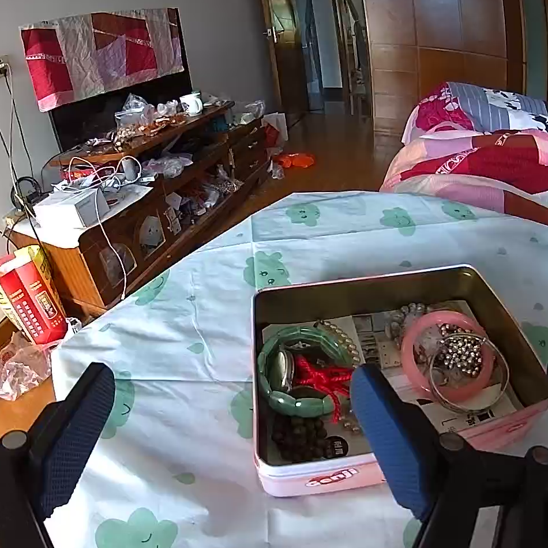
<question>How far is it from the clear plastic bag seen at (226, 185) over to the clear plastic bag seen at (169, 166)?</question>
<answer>46.6 centimetres</answer>
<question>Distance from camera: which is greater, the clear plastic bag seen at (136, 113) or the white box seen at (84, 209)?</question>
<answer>the clear plastic bag</answer>
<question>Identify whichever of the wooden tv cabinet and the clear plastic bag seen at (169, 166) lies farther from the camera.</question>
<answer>the clear plastic bag</answer>
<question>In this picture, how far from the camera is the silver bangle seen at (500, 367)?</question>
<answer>21.0 centimetres</answer>
